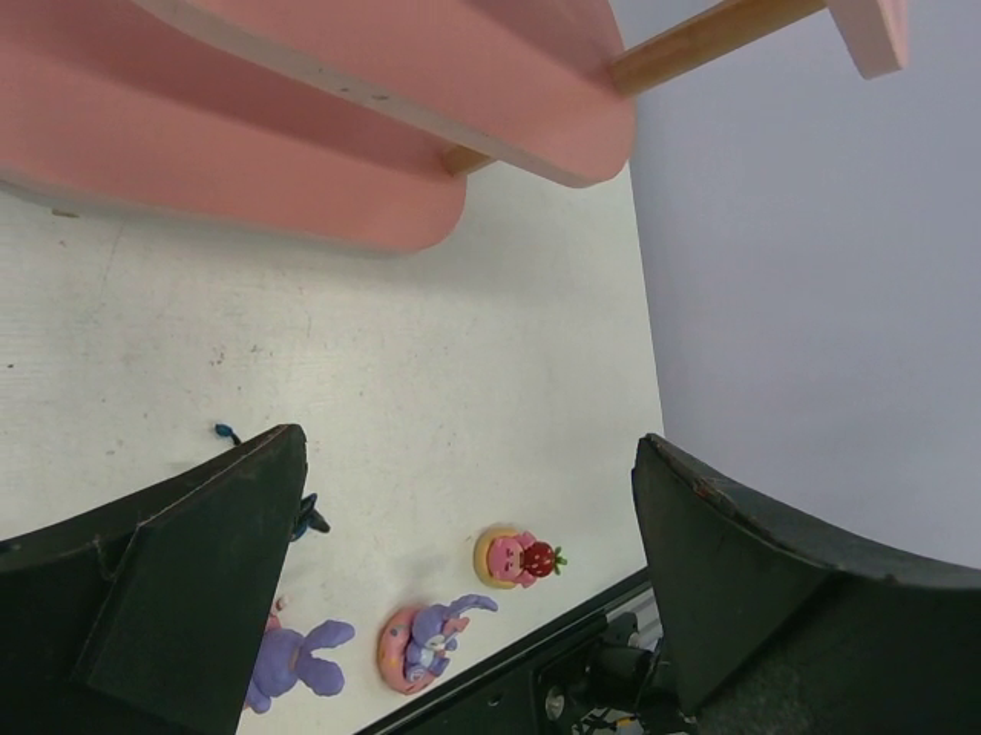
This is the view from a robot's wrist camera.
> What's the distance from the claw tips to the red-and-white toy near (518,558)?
approx. 396 millimeters
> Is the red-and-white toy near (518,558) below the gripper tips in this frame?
yes
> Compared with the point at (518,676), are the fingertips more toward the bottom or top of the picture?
top
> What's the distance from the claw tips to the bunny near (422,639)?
approx. 329 millimeters
